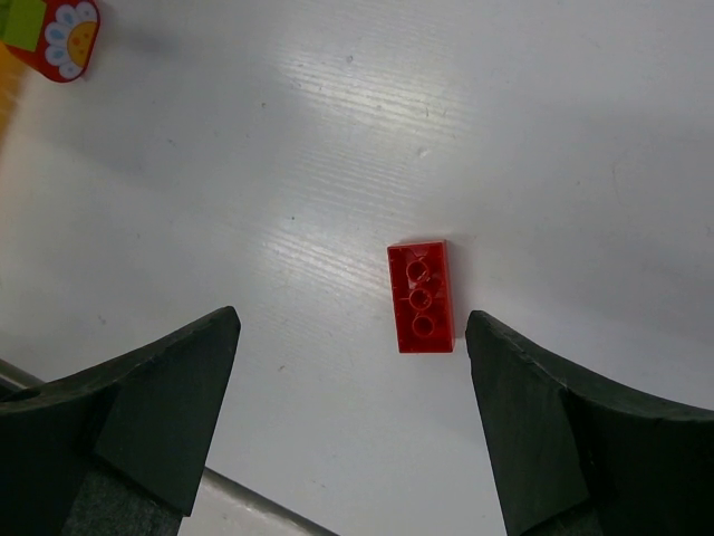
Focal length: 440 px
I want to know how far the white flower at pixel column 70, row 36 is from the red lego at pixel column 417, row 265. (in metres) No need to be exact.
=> about 0.28m
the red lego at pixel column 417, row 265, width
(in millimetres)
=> about 32mm
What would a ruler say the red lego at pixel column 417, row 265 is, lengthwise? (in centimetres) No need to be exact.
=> about 6cm
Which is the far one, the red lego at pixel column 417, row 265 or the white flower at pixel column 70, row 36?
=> the white flower
